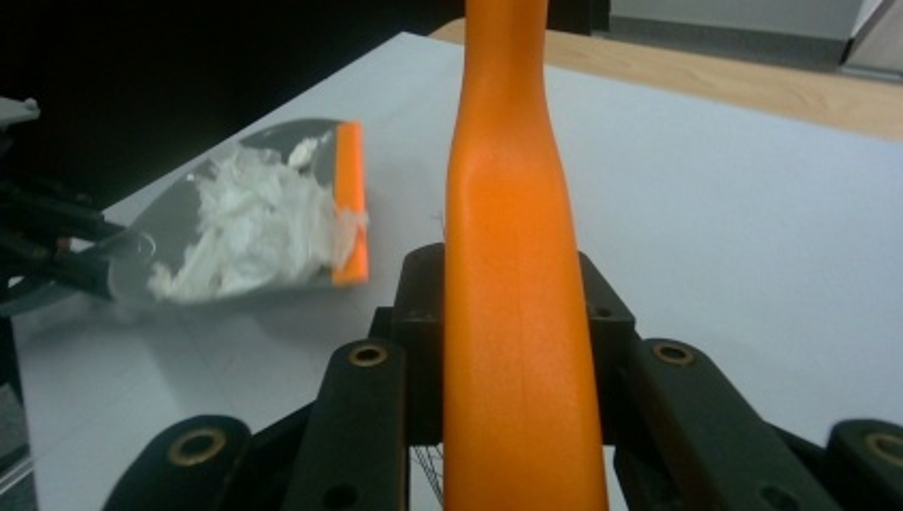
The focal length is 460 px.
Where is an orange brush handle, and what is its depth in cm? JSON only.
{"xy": [522, 433], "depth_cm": 6.7}
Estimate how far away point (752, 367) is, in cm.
21.4
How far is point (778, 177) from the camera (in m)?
0.28
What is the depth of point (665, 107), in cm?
35.5
